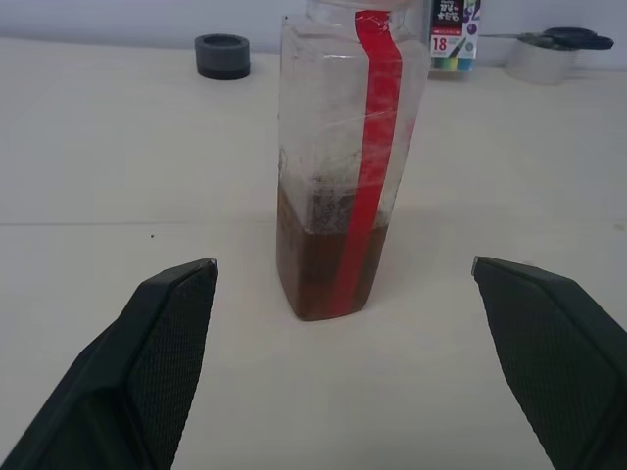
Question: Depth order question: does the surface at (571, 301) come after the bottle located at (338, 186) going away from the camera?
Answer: Nope

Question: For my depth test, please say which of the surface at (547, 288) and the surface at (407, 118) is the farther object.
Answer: The surface at (407, 118) lies farther out.

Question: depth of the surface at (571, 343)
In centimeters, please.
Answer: Close to 6.6cm.

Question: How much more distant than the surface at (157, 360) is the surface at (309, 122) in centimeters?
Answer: The surface at (309, 122) is farther by 7.1cm.

